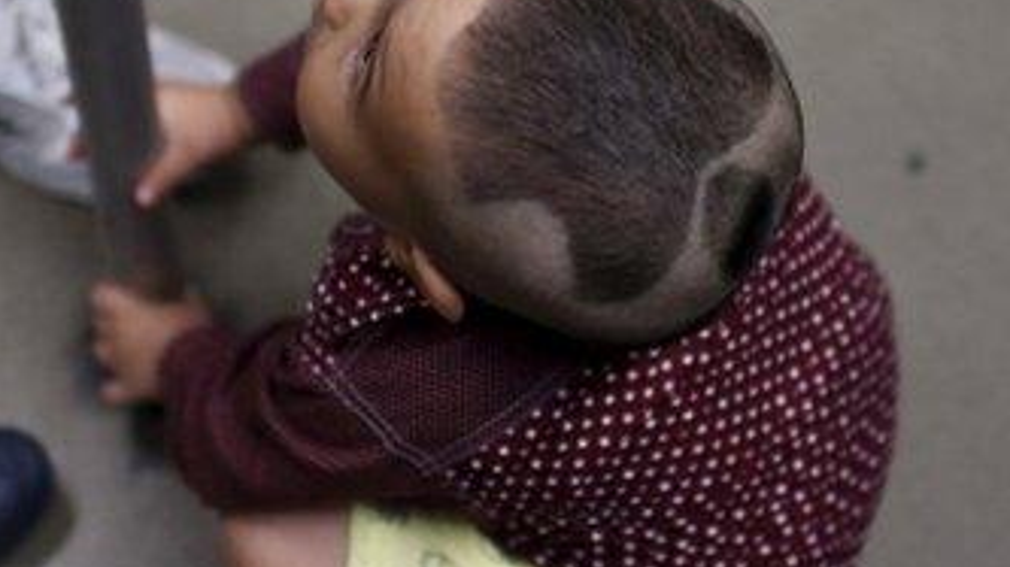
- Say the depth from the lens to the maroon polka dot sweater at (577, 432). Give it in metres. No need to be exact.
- I'd say 1.21 m.
